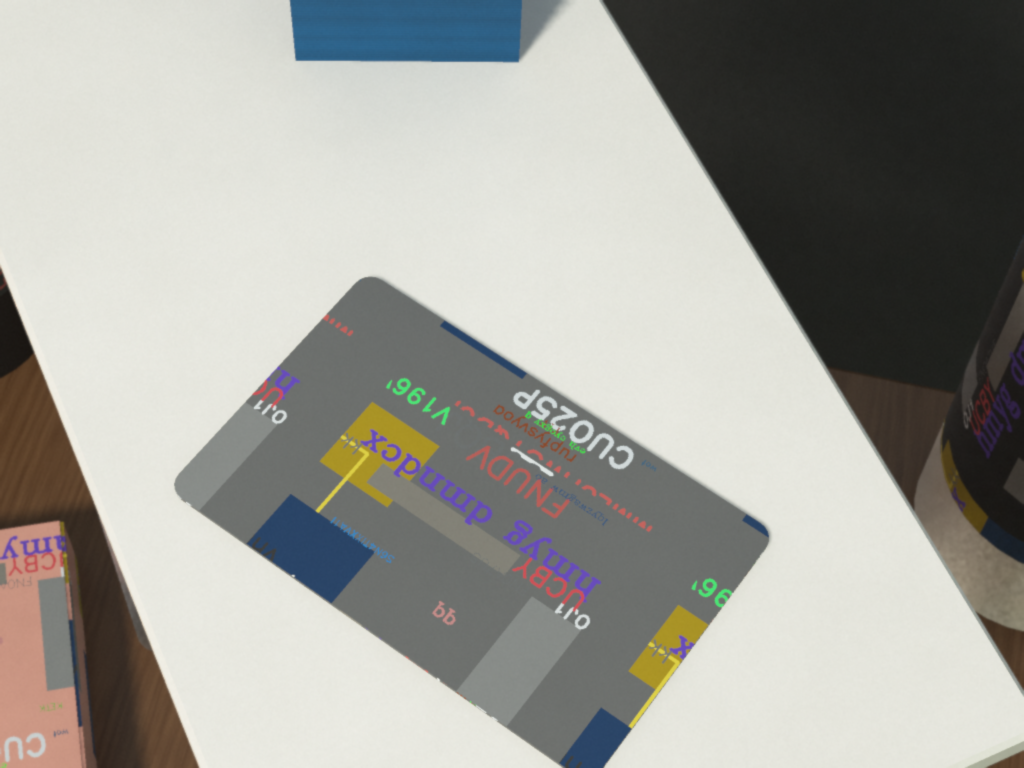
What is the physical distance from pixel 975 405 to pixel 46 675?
269 millimetres

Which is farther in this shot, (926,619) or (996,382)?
(996,382)

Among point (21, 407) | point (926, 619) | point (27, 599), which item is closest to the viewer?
point (926, 619)

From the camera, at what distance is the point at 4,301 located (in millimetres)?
631

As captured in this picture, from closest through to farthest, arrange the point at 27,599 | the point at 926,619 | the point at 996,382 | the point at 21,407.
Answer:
1. the point at 926,619
2. the point at 996,382
3. the point at 27,599
4. the point at 21,407

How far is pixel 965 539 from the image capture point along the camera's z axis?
606mm

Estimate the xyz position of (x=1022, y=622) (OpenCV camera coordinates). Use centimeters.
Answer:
(15.3, 7.1, 62.1)

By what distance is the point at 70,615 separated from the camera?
0.591 meters

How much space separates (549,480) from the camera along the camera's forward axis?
347 mm

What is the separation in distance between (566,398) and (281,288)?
0.055 m

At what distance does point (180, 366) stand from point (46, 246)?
35mm

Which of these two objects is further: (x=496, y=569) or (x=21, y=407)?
(x=21, y=407)

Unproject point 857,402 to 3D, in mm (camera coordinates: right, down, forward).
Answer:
(111, 6, 664)

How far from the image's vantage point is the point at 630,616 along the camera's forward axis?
1.098 ft

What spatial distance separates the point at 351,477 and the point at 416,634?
0.100 ft

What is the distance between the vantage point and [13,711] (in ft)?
1.885

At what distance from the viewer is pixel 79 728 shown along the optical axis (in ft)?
1.882

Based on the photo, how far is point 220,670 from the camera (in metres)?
0.329

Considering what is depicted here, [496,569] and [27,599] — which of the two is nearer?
[496,569]

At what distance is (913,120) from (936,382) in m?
0.235

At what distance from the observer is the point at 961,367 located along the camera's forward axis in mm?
1172

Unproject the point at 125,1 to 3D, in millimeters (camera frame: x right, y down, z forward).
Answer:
(-74, -73, 397)

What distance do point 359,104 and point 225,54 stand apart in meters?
0.028
